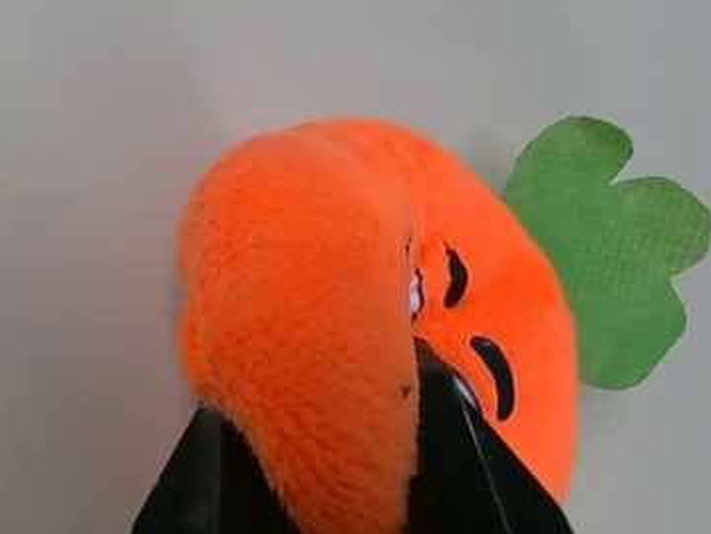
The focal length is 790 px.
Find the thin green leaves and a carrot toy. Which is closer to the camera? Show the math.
Thin green leaves: pixel (612, 251), depth ≈ 13.7 cm
Carrot toy: pixel (362, 370), depth ≈ 6.9 cm
Depths: 6.9 < 13.7
Closer to the camera: carrot toy
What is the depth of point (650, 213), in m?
0.137
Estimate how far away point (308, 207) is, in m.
0.077
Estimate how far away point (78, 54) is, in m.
0.123
